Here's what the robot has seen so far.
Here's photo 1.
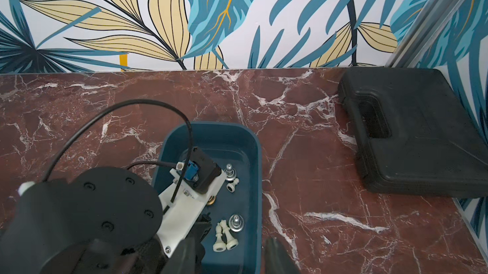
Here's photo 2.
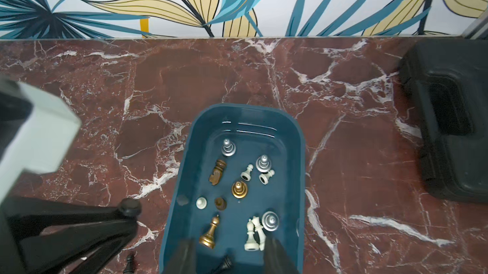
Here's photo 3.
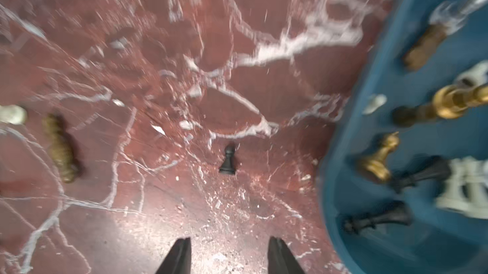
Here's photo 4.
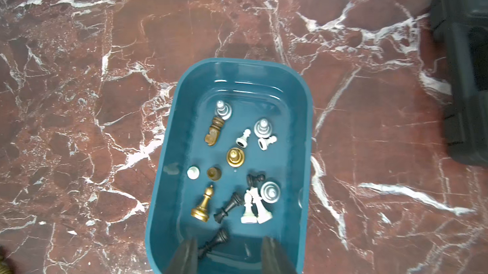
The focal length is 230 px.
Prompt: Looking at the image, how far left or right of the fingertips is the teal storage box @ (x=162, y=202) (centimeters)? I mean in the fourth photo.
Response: left 7.8 centimetres

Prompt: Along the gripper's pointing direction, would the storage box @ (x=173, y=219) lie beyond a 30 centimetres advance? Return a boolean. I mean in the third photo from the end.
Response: false

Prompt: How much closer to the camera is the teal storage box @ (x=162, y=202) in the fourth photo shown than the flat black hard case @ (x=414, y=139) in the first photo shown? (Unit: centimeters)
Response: 10.2 centimetres

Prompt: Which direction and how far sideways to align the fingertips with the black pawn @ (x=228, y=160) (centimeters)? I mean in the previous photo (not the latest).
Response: left 0.1 centimetres

